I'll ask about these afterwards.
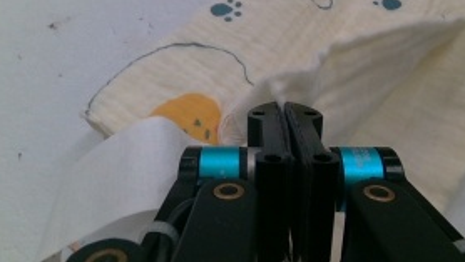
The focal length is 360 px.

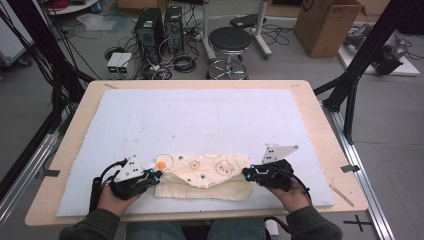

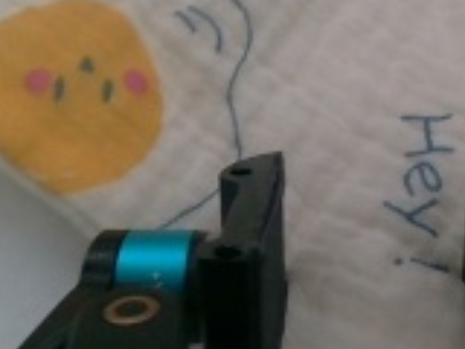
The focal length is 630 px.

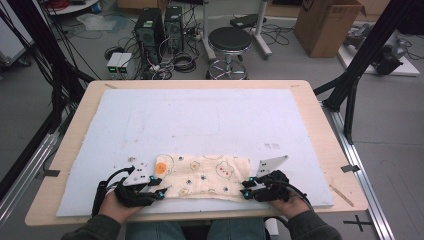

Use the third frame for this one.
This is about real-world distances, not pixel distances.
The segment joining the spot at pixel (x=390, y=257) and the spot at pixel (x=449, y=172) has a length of two centimetres.
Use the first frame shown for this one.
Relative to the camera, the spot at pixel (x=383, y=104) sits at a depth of sixteen centimetres.
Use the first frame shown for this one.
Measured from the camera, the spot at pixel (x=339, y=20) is nineteen centimetres away.
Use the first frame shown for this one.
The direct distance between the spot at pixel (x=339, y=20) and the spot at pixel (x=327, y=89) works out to six centimetres.
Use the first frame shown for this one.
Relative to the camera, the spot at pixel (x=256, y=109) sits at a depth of eleven centimetres.
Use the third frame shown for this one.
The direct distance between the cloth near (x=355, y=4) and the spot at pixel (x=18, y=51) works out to seven centimetres.
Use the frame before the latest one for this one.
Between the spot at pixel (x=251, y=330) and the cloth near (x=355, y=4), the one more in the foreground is the spot at pixel (x=251, y=330).
